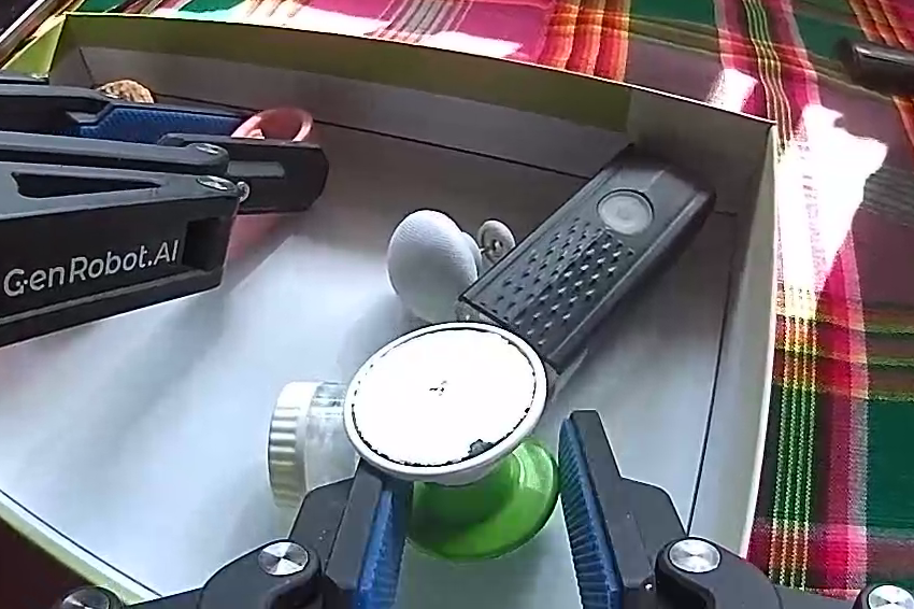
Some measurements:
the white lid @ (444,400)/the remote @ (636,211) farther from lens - the remote
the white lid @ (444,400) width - 1.3 in
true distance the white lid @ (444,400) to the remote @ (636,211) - 2.7 in
